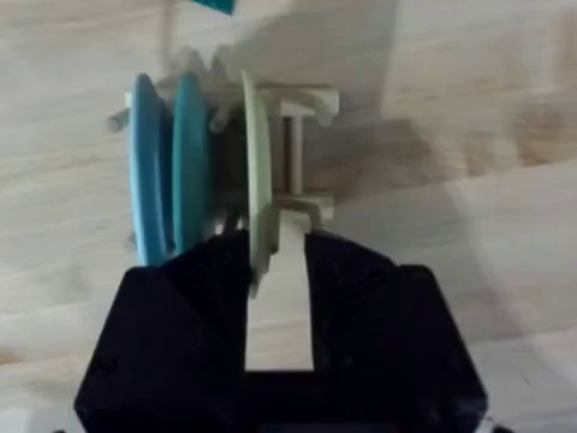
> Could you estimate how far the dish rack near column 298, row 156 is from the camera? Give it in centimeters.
Close to 26.2cm.
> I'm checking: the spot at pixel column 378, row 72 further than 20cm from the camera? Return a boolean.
true
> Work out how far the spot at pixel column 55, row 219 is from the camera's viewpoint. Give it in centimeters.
About 30.3cm.
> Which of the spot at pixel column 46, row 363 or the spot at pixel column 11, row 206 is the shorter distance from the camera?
Pretty sure it's the spot at pixel column 11, row 206.
